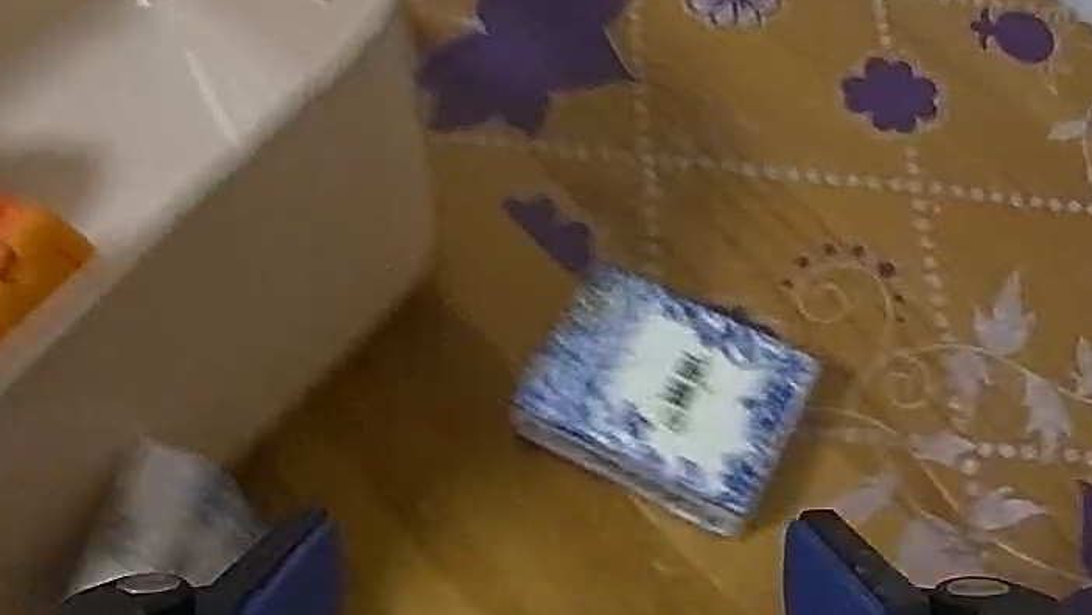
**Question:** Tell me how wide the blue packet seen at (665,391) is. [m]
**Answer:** 0.065m wide.

